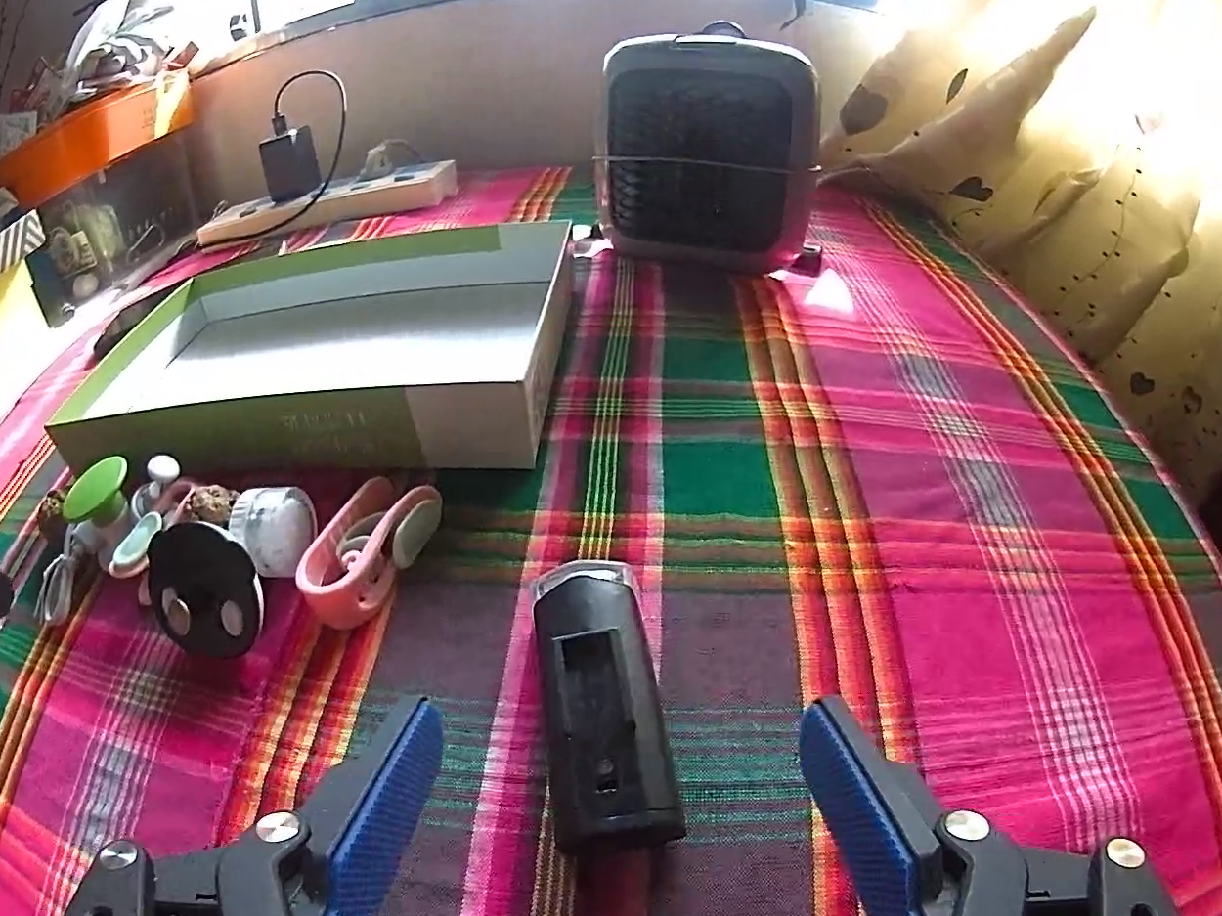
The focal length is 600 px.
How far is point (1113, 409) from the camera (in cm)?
23.6
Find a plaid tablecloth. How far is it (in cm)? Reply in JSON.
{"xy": [963, 501], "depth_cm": 18.7}
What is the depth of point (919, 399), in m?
0.228
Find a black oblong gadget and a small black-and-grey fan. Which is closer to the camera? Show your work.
Black oblong gadget: pixel (606, 706), depth ≈ 12.0 cm
Small black-and-grey fan: pixel (709, 158), depth ≈ 25.2 cm
Comparison: 12.0 < 25.2
Closer: black oblong gadget
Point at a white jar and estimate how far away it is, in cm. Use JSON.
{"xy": [279, 525], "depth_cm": 15.3}
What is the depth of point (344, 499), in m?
0.190
